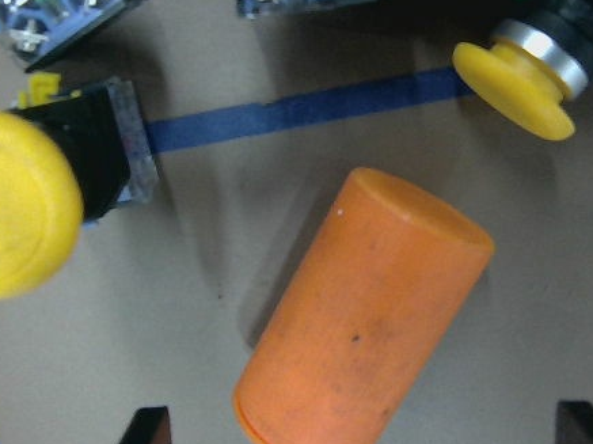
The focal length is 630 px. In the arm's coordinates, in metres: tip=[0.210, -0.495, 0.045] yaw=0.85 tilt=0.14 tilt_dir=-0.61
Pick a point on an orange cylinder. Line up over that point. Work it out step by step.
Orange cylinder: at (361, 325)
Where the gripper would land: (354, 394)
Gap right in the image ≈ 0.002 m
Gap up in the image ≈ 0.020 m
Image right, in the arm's axes = (cos(yaw), sin(yaw)) = (cos(0.85), sin(0.85)) = (0.660, 0.751)
Image up, in the arm's axes = (-sin(yaw), cos(yaw)) = (-0.751, 0.660)
Move = gap right × image right + gap up × image up = 0.002 × (0.660, 0.751) + 0.020 × (-0.751, 0.660) = (-0.014, 0.015) m
Target = tip + move = (0.210, -0.495) + (-0.014, 0.015) = (0.196, -0.480) m
Length of the move = √((-0.014)² + 0.015²) = 0.021 m
Lined up to begin with (within 0.02 m)? 0.021 ≥ 0.02, so no
